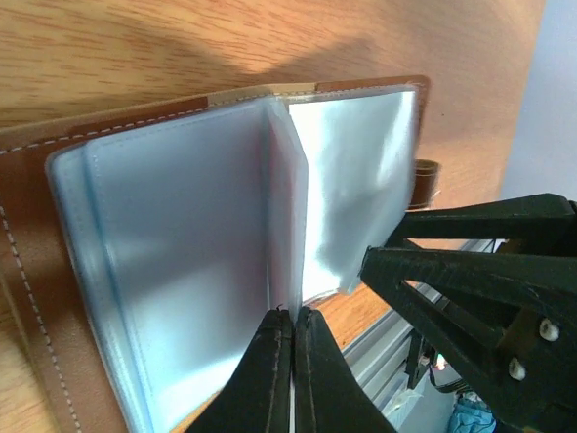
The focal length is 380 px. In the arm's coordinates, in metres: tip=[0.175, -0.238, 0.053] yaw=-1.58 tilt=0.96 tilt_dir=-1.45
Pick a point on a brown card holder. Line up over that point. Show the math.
Brown card holder: at (23, 235)
Spot straight below the gripper: (199, 284)
Gap right in the image ≈ -0.038 m
Gap up in the image ≈ 0.029 m
Image right, in the arm's axes = (cos(yaw), sin(yaw)) = (cos(-1.58), sin(-1.58)) = (-0.009, -1.000)
Image up, in the arm's axes = (-sin(yaw), cos(yaw)) = (1.000, -0.009)
Move = gap right · image right + gap up · image up = -0.038 · (-0.009, -1.000) + 0.029 · (1.000, -0.009) = (0.029, 0.038) m
Target = tip + move = (0.175, -0.238) + (0.029, 0.038) = (0.204, -0.200) m
Length of the move = √(0.029² + 0.038²) = 0.048 m
Lined up before moving (within 0.02 m)? 0.048 ≥ 0.02, so no
